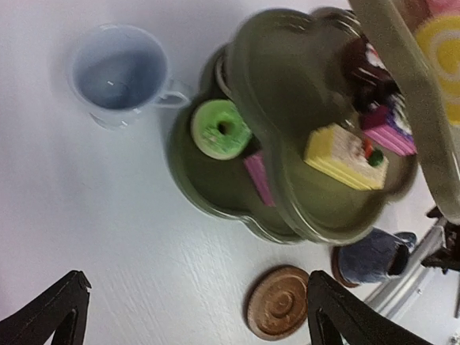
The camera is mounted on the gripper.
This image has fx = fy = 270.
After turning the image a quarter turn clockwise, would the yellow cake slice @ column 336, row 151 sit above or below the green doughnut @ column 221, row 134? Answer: below
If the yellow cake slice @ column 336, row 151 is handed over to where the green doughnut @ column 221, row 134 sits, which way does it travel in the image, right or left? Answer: left
